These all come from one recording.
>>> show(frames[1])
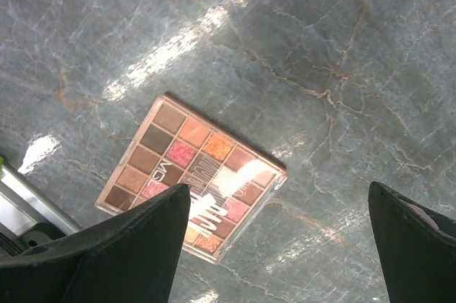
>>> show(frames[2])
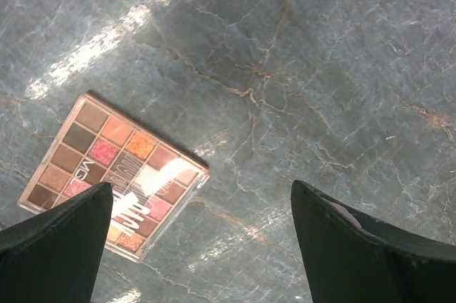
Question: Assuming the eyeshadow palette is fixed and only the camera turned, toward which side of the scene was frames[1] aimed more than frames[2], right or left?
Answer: Left.

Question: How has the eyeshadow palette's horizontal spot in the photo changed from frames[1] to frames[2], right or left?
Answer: Left.

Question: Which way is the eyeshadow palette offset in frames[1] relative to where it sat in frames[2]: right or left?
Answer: Right.

